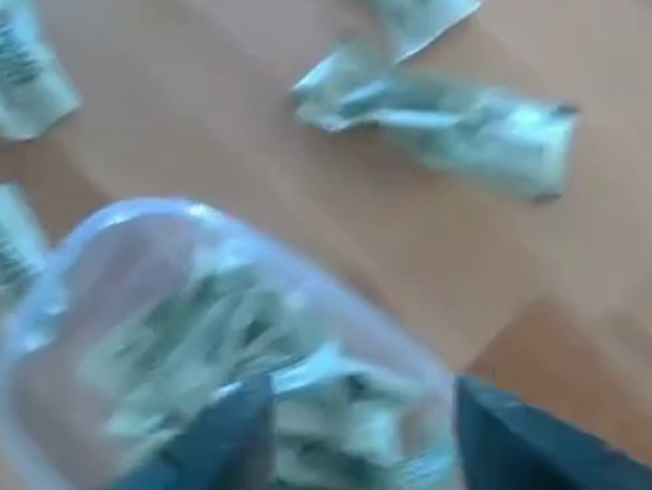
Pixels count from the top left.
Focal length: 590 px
Should the operator aim the camera further left or right to push the container at (121, 261) out of the frame sooner?
(A) left
(B) right
-> B
Using clock directions with 12 straight ahead, is the packet at (20, 82) nearer 3 o'clock or 9 o'clock for someone behind the camera facing the same way?
(A) 3 o'clock
(B) 9 o'clock
-> B
Which side should I shove the packet at (20, 82) from, left or right, so it slides out of the frame across the closer side edge?
(A) right
(B) left
-> A
